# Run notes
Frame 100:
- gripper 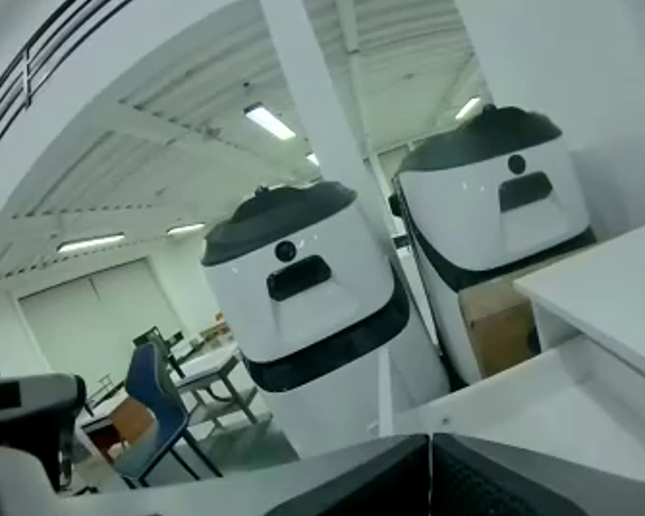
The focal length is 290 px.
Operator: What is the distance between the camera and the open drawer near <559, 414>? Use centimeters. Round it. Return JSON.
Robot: {"answer_cm": 28}
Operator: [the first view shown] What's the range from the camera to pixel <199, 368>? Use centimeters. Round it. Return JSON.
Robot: {"answer_cm": 197}
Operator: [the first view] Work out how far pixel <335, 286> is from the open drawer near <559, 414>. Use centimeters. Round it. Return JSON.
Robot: {"answer_cm": 60}
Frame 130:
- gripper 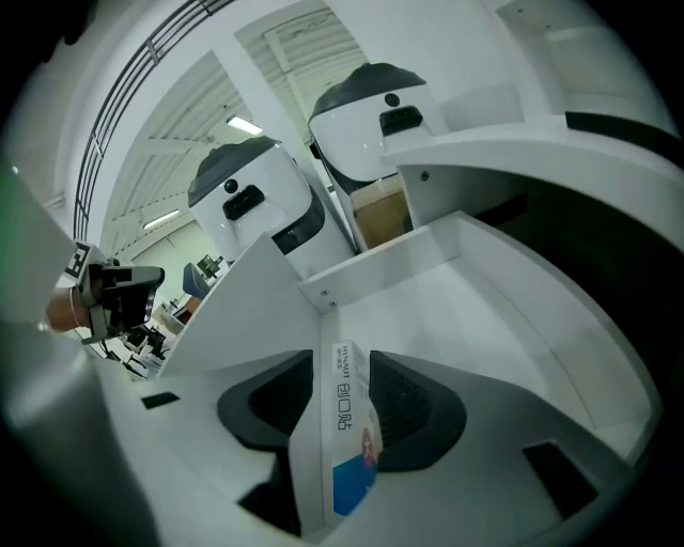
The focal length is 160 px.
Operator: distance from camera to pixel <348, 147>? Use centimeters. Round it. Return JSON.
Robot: {"answer_cm": 48}
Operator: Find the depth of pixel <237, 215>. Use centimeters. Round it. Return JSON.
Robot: {"answer_cm": 55}
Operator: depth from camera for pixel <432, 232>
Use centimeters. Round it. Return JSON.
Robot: {"answer_cm": 23}
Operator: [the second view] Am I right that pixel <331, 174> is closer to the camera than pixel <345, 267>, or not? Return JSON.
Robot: {"answer": false}
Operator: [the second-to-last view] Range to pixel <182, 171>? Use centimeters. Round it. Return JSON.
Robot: {"answer_cm": 411}
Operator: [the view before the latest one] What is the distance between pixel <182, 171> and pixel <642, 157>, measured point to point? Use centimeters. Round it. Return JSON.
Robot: {"answer_cm": 466}
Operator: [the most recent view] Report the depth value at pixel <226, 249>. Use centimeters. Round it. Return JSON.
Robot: {"answer_cm": 59}
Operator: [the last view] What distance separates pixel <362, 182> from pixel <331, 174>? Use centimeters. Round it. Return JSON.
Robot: {"answer_cm": 20}
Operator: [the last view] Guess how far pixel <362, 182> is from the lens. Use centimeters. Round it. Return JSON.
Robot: {"answer_cm": 54}
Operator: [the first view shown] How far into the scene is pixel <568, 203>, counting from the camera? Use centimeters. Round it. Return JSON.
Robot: {"answer_cm": 60}
